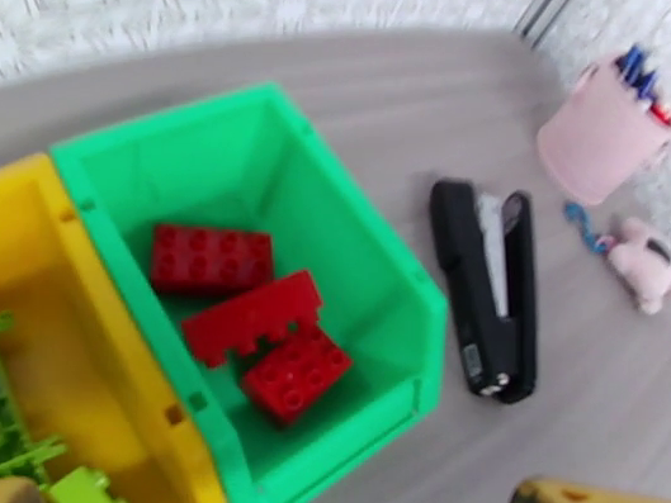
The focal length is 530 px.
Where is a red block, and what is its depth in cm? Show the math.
Position in the image: (265, 311)
Endpoints: (242, 295), (260, 337)
Size in pixels = sqrt((260 - 242)^2 + (337 - 295)^2) = 46 px
Physical size ≈ 2.1 cm
Distance = focal length * physical size / size in pixels = 530 * 2.1 / 46 = 24.2 cm
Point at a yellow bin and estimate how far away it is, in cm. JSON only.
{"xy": [4, 241], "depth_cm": 22.5}
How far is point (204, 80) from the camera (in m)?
0.359
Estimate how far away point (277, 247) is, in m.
0.305
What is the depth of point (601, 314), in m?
0.358
